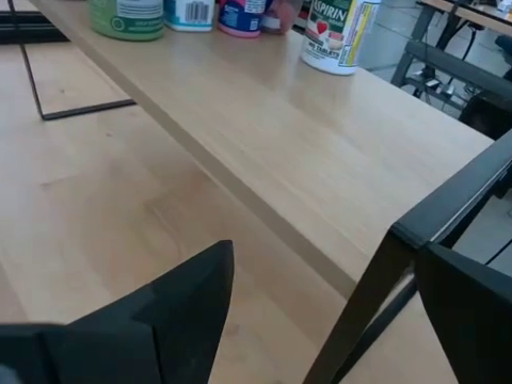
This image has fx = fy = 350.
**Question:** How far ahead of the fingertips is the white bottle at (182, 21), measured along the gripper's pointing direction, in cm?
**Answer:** 20.4 cm

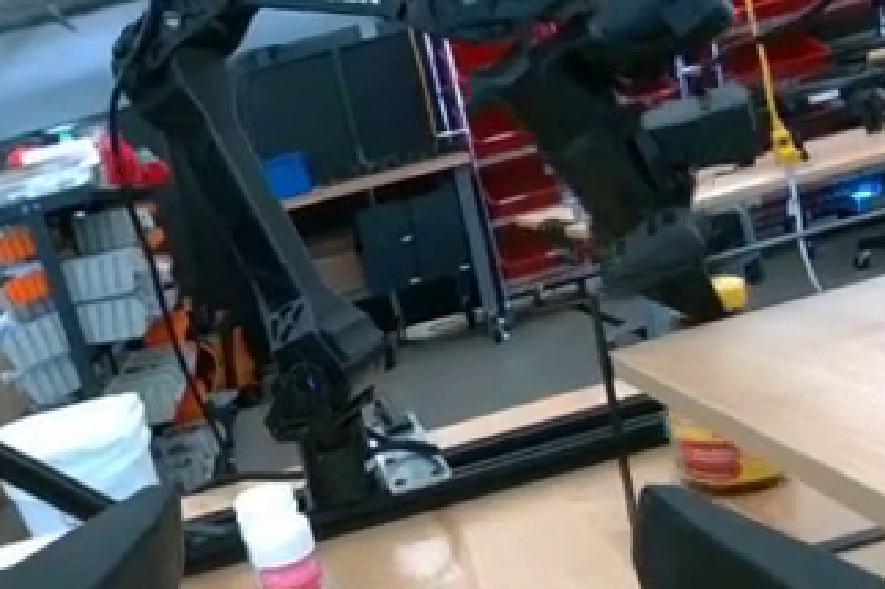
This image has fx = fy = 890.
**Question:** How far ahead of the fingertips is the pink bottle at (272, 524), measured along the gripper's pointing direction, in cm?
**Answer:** 36.6 cm

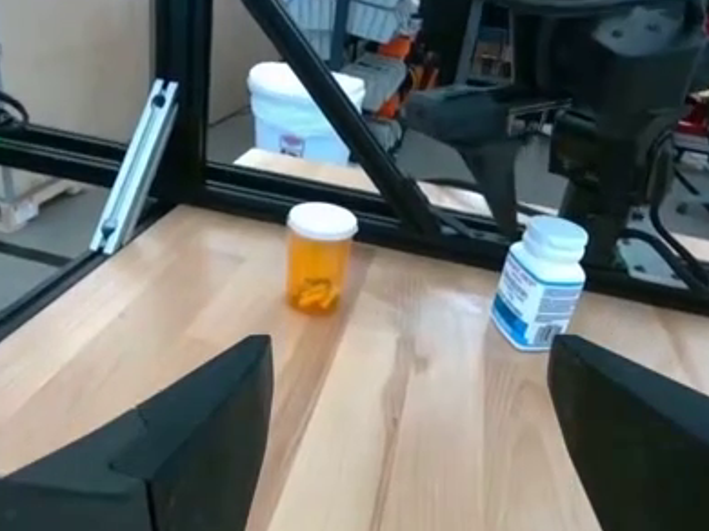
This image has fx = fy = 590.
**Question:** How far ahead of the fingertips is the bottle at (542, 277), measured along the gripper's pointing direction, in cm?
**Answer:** 25.1 cm

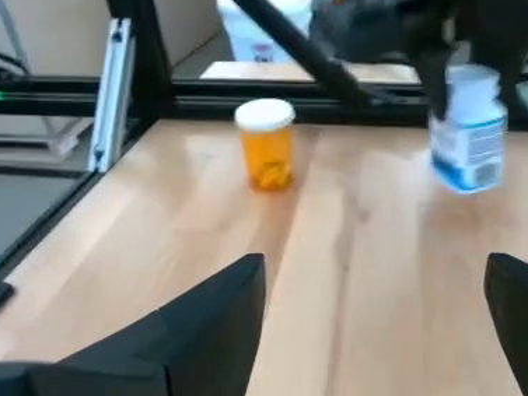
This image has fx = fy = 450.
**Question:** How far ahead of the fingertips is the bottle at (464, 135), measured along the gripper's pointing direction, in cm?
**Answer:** 21.7 cm

